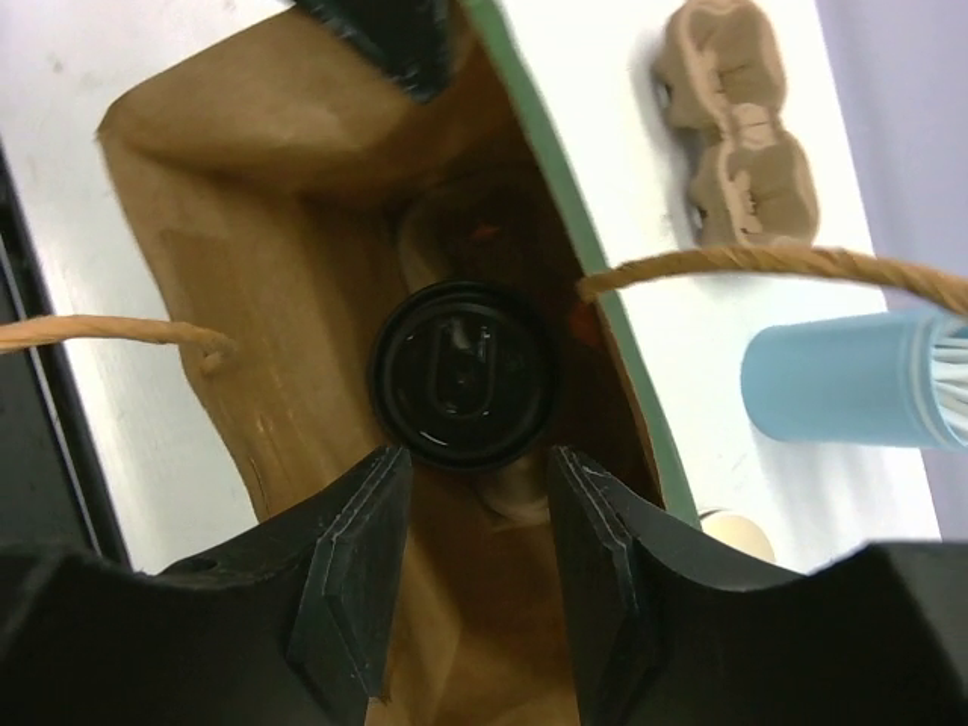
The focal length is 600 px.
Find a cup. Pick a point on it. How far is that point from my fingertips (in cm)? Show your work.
Where the fingertips would meet: pixel (469, 436), depth ≈ 14.9 cm
Cup: pixel (844, 378), depth ≈ 43.7 cm
Ahead = object depth - fingertip depth = 43.7 - 14.9 = 28.8 cm
Right of the fingertips ≈ 27.3 cm
Down from the fingertips ≈ -0.5 cm
Distance = √(ahead² + right² + down²) = √(28.8² + 27.3² + (-0.5)²) = 39.7 cm
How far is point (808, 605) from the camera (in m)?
0.040
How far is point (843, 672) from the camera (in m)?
0.037
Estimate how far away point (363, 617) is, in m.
0.101
